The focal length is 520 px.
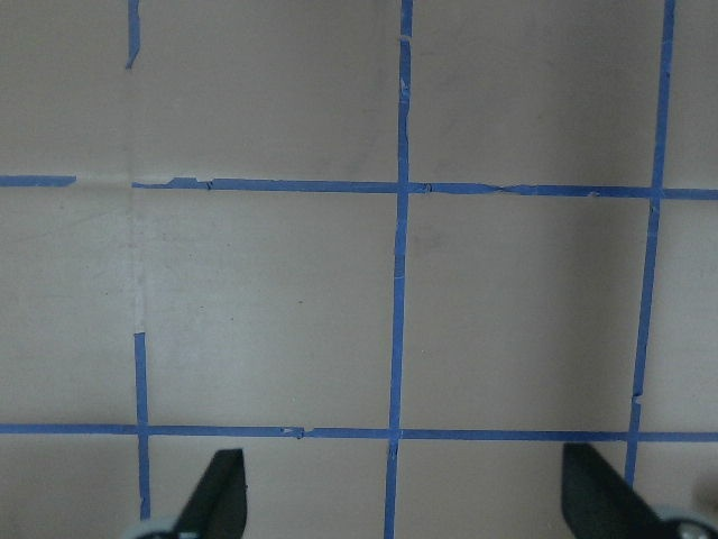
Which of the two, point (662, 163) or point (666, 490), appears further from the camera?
point (666, 490)

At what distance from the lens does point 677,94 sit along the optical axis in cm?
47.6

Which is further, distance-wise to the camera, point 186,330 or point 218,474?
point 186,330

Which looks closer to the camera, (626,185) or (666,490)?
(626,185)

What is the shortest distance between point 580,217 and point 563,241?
0.03 meters

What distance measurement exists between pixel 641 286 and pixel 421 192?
230mm

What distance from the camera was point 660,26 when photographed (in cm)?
46.8

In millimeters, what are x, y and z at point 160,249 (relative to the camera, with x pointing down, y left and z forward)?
(-18, 188, 489)

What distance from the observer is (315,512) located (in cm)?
52.3

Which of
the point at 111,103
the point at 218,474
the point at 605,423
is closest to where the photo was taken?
the point at 218,474

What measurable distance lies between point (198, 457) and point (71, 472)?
12.7 centimetres

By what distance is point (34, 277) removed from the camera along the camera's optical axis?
0.49 metres

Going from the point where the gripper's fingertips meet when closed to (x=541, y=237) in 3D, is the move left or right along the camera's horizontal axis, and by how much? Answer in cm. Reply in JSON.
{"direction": "right", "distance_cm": 15.7}

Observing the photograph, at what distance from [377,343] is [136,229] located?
0.25 meters

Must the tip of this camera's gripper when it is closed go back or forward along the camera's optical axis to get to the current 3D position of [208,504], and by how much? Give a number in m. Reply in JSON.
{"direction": "back", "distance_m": 0.044}

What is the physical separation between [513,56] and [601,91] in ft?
0.29

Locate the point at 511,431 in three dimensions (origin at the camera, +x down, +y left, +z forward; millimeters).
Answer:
(160, -148, 515)

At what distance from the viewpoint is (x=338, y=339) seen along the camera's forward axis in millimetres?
502

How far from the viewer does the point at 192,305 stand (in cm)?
49.6

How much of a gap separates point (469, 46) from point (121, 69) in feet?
1.03

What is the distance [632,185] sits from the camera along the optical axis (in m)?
0.49

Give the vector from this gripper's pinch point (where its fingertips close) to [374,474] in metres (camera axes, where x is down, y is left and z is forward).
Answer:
(0.146, -0.001, 0.359)

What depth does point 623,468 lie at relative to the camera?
521 mm

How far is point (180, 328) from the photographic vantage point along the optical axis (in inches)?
19.62

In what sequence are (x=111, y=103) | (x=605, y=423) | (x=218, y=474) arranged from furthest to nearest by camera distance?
1. (x=605, y=423)
2. (x=111, y=103)
3. (x=218, y=474)

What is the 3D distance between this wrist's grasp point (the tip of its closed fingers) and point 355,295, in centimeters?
33.8

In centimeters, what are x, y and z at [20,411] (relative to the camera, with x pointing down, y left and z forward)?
(13.9, 33.3, 50.7)
